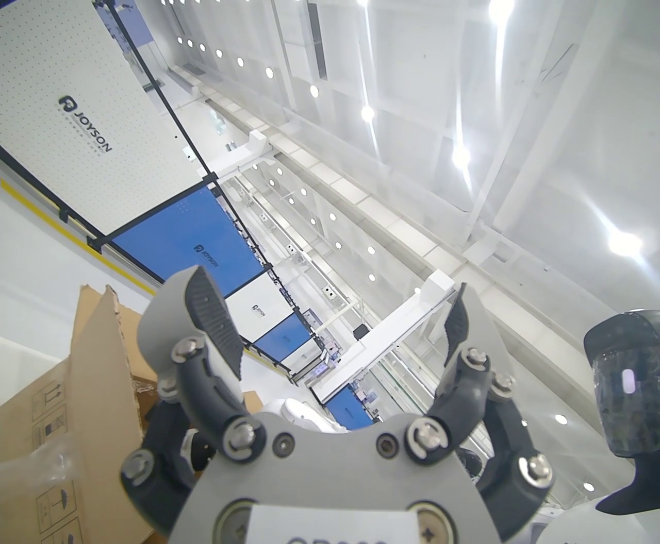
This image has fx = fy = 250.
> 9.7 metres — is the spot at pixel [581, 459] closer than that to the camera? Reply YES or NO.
YES
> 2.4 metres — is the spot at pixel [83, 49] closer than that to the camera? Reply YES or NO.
YES
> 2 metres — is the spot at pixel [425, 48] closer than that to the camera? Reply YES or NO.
NO
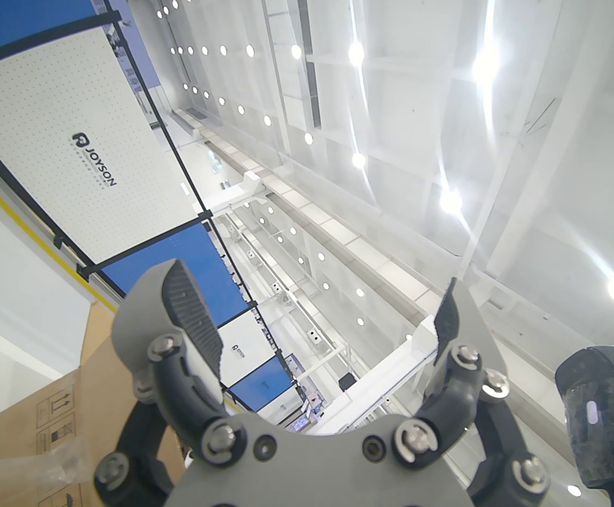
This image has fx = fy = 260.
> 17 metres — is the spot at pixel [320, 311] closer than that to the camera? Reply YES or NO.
YES
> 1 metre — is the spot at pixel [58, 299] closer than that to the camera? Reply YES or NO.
NO
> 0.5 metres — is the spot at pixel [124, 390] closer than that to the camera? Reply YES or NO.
YES
